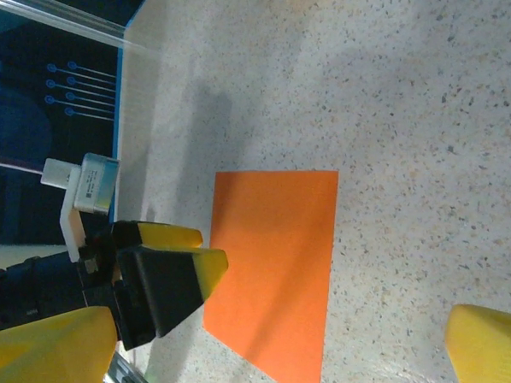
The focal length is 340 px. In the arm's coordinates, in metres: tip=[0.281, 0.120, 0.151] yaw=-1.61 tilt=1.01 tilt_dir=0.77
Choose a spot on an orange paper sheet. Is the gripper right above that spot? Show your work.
Orange paper sheet: pixel (273, 218)
Going straight down, the gripper lands at: (473, 286)
Error right in the picture ≈ -0.167 m
Error up in the picture ≈ 0.052 m
Picture right, in the arm's axes = (cos(yaw), sin(yaw)) = (cos(-1.61), sin(-1.61)) = (-0.039, -0.999)
Picture up, in the arm's axes = (-sin(yaw), cos(yaw)) = (0.999, -0.039)
Move = error right × picture right + error up × picture up = -0.167 × (-0.039, -0.999) + 0.052 × (0.999, -0.039) = (0.058, 0.165) m
Goal = tip + move = (0.281, 0.120) + (0.058, 0.165) = (0.339, 0.285) m
Distance to move = √(0.058² + 0.165²) = 0.175 m
Lined up (within 0.02 m)? 0.175 ≥ 0.02, so no
